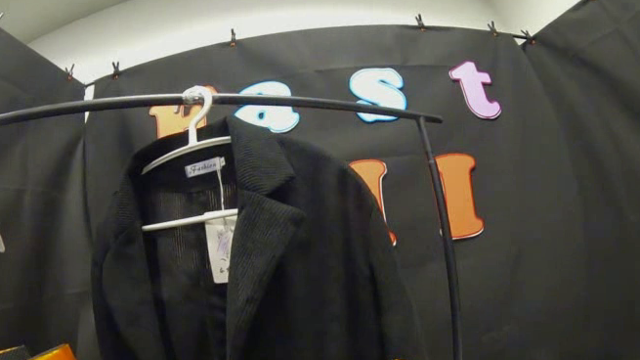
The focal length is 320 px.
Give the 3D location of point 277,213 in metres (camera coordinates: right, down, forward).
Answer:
(-0.035, 0.031, 0.253)

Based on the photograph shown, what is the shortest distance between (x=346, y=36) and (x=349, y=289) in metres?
1.170

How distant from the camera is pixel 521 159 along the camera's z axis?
3.092ft

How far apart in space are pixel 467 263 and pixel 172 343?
859mm

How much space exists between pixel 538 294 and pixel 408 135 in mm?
775

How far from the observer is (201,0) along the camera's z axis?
50.03 inches

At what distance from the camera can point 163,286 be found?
336 millimetres

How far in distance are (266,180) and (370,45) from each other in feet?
3.484

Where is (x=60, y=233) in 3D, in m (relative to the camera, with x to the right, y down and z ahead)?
(-0.898, 0.169, 0.790)

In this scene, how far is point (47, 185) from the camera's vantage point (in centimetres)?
79.3

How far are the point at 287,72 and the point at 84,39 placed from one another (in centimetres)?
130.5

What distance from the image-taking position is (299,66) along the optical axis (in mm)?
1108

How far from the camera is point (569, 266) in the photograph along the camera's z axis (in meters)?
0.830

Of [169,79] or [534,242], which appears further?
[169,79]

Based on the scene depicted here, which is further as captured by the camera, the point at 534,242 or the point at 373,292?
the point at 534,242

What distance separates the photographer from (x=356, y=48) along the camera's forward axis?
1115mm

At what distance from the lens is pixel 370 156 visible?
99.1 centimetres

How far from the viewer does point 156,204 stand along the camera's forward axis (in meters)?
0.372

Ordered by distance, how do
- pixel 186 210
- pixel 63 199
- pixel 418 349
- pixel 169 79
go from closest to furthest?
pixel 418 349 → pixel 186 210 → pixel 63 199 → pixel 169 79

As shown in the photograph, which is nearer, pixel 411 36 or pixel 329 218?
pixel 329 218

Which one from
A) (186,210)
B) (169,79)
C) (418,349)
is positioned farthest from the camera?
(169,79)

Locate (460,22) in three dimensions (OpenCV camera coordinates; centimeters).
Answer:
(70.1, -92.3, 127.9)

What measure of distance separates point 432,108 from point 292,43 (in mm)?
607
